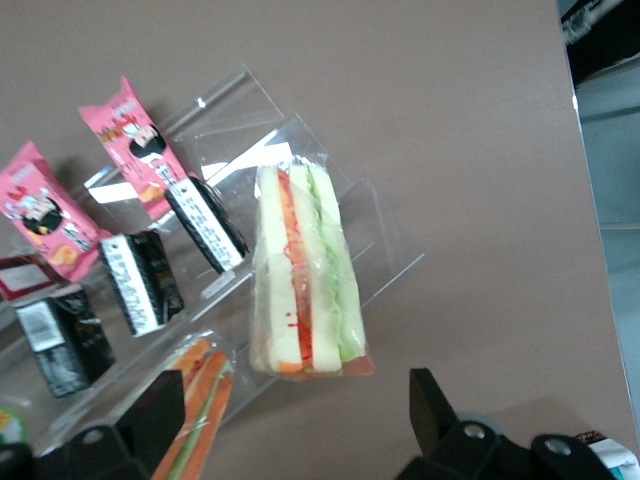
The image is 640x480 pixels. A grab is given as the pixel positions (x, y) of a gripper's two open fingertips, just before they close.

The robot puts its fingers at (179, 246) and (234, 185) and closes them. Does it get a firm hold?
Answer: Yes

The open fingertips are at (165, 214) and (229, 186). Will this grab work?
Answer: Yes

